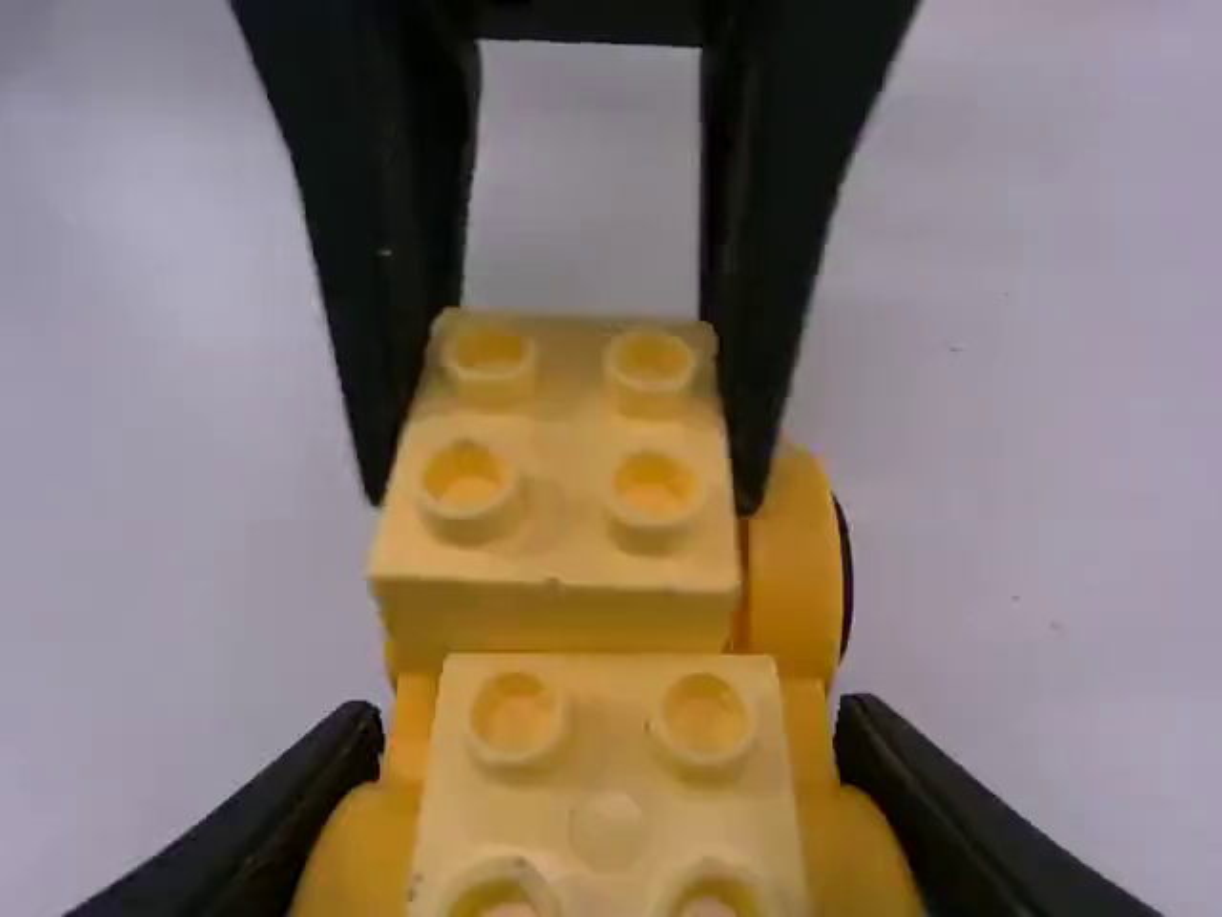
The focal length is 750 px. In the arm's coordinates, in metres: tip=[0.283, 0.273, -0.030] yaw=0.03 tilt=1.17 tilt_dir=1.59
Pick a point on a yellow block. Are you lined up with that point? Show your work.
Yellow block: pixel (600, 784)
Where the gripper would land, going straight down: (618, 742)
Gap right in the image ≈ -0.002 m
Gap up in the image ≈ -0.015 m
Image right, in the arm's axes = (cos(yaw), sin(yaw)) = (cos(0.03), sin(0.03)) = (1.000, 0.030)
Image up, in the arm's axes = (-sin(yaw), cos(yaw)) = (-0.030, 1.000)
Move = gap right × image right + gap up × image up = -0.002 × (1.000, 0.030) + (-0.015) × (-0.030, 1.000) = (-0.002, -0.015) m
Goal = tip + move = (0.283, 0.273) + (-0.002, -0.015) = (0.281, 0.258) m
Distance to move = √((-0.002)² + (-0.015)²) = 0.015 m
Lined up (within 0.02 m)? 0.015 < 0.02, so yes
